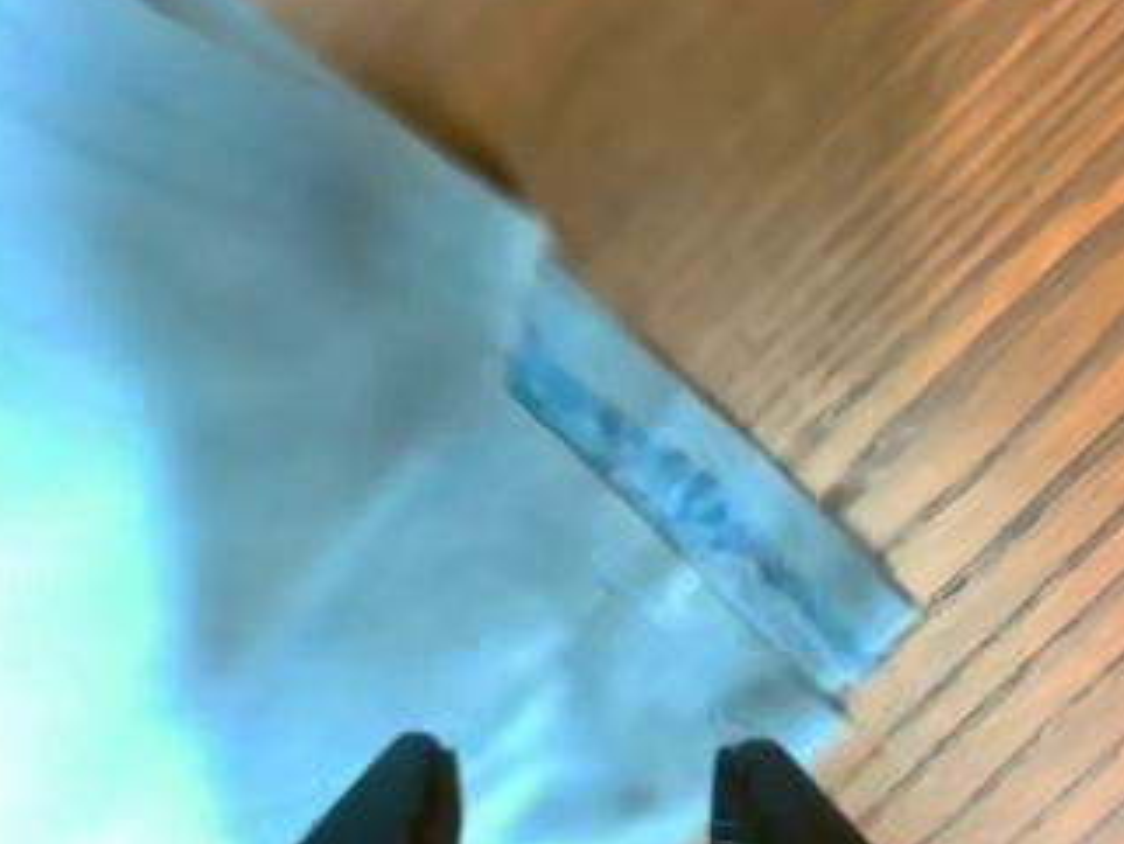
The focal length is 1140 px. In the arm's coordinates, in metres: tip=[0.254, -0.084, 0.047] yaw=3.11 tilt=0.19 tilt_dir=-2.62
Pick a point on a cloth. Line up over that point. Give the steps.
Cloth: pixel (82, 450)
Spot straight below the gripper: (513, 519)
Offset right in the image ≈ -0.050 m
Offset up in the image ≈ 0.012 m
Image right, in the arm's axes = (cos(yaw), sin(yaw)) = (cos(3.11), sin(3.11)) = (-1.000, 0.032)
Image up, in the arm's axes = (-sin(yaw), cos(yaw)) = (-0.032, -1.000)
Move = offset right × image right + offset up × image up = -0.050 × (-1.000, 0.032) + 0.012 × (-0.032, -1.000) = (0.050, -0.014) m
Target = tip + move = (0.254, -0.084) + (0.050, -0.014) = (0.304, -0.098) m
Length of the move = √(0.050² + (-0.014)²) = 0.052 m
Already lined up (within 0.02 m)? 0.052 ≥ 0.02, so no
